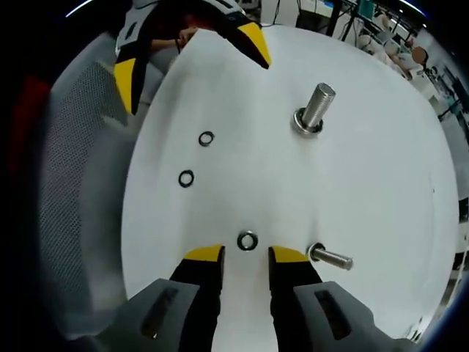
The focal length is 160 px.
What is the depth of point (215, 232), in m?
0.143
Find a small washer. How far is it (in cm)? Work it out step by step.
Position in the image: (246, 234)
Edge pixels: (237, 241), (258, 241)
Span in the image = 258 - 237 = 21 px
True span: about 1.9 cm
Depth = focal length * true span / span in the image = 160 * 1.9 / 21 = 14.5 cm
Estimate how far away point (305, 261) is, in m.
0.075
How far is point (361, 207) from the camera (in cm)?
14.0
